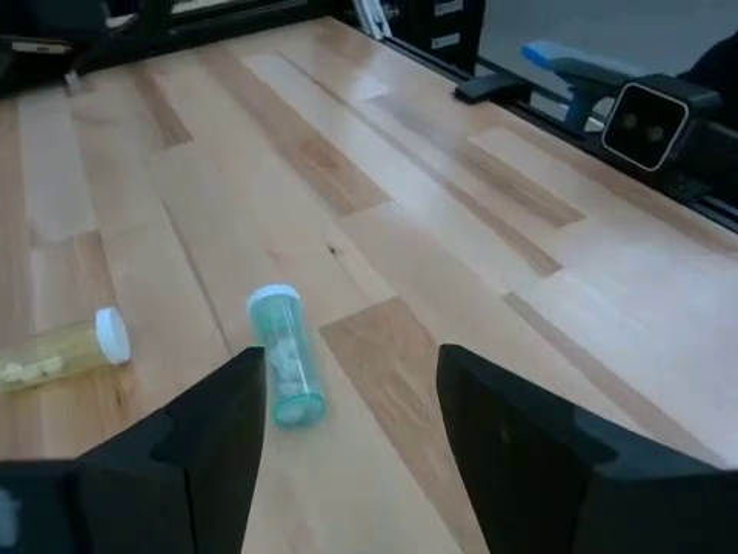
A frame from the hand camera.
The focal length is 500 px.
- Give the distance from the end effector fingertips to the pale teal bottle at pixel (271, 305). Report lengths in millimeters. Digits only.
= 124
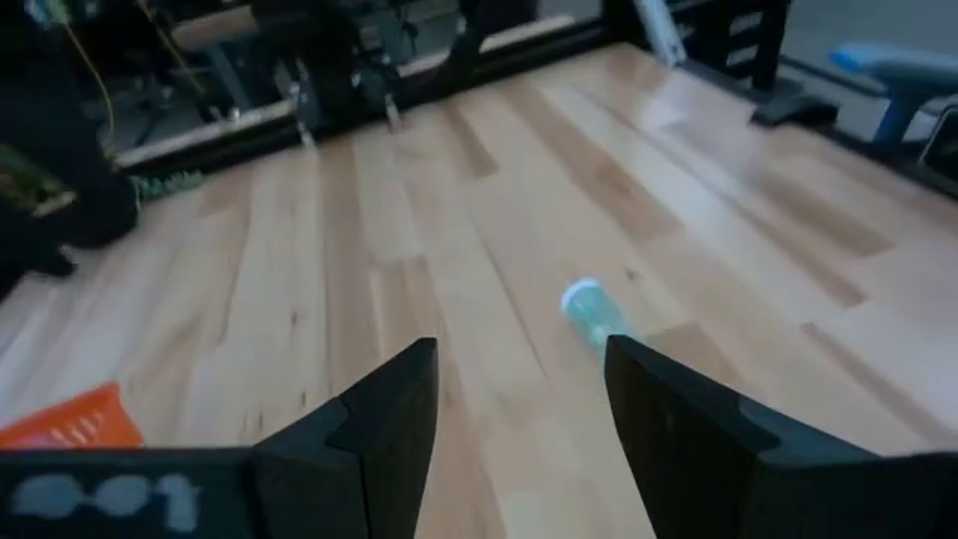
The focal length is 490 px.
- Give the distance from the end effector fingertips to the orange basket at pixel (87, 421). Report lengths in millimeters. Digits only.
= 259
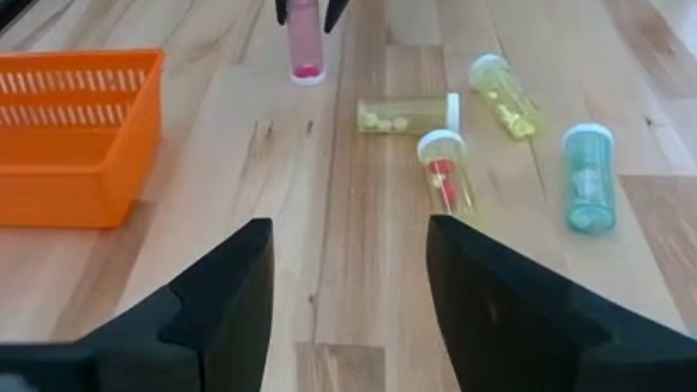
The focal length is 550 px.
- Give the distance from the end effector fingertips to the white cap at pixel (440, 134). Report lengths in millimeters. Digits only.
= 213
